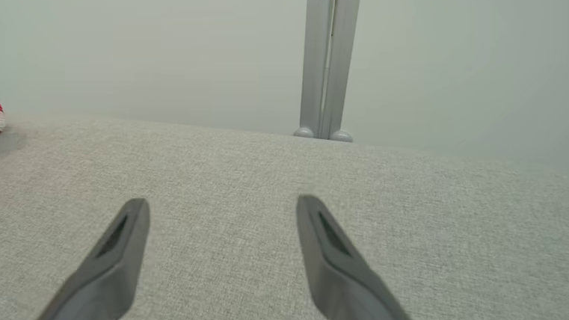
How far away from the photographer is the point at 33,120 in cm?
43.5

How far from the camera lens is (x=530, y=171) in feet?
1.194

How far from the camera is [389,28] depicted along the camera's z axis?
24.02 inches

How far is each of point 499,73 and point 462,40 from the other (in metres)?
0.075

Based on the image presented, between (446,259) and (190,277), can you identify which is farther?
(446,259)

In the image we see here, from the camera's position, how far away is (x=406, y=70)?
634 millimetres

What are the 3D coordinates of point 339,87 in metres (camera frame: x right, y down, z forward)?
(0.090, -0.123, 0.670)

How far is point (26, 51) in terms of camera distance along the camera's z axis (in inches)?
30.21

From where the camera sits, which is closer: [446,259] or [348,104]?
[446,259]

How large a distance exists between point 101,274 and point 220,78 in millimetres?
660

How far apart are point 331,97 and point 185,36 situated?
0.947ft

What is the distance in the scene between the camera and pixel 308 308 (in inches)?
8.20

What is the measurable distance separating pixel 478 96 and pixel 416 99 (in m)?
0.084

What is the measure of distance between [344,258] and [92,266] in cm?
5.7

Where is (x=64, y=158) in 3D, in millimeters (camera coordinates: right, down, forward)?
(-220, -3, 340)

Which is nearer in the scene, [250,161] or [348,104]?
[250,161]

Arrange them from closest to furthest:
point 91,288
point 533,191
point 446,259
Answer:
point 91,288
point 446,259
point 533,191

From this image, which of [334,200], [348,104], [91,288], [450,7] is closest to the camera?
[91,288]

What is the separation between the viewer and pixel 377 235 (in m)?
0.266

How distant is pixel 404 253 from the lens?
0.252 m

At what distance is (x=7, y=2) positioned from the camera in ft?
2.349

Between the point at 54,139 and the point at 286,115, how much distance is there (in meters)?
0.427

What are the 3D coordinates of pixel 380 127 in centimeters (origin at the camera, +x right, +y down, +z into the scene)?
(16.1, -5.5, 69.0)
